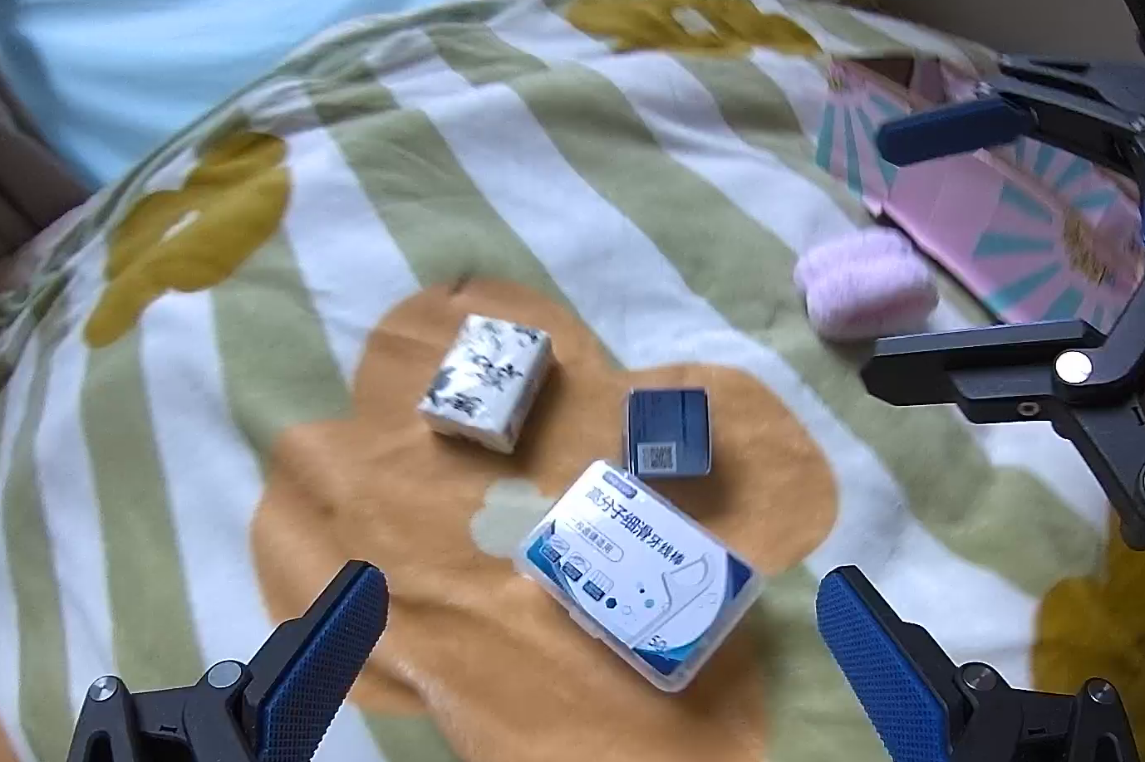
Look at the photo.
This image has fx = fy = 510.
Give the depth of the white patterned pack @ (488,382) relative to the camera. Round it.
24 centimeters.
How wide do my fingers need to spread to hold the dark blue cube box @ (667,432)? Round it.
4 centimeters.
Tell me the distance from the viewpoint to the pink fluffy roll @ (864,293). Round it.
24 centimeters.
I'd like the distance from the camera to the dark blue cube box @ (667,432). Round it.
21 centimeters.
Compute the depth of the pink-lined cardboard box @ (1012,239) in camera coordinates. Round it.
23 centimeters.
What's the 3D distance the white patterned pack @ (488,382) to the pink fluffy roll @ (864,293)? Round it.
20 centimeters.
